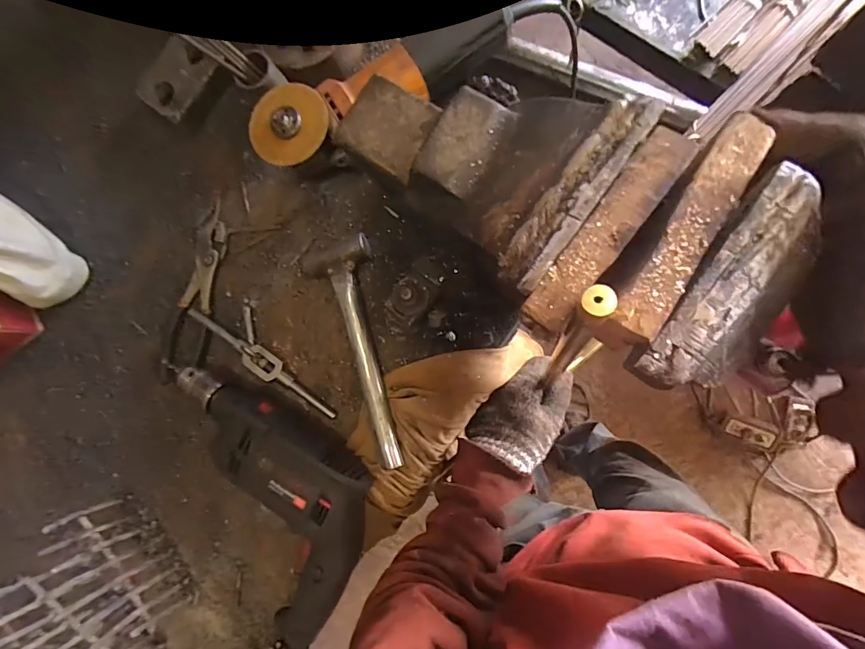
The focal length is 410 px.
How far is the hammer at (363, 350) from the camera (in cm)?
44.6
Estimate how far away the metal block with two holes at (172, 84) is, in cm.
50.0
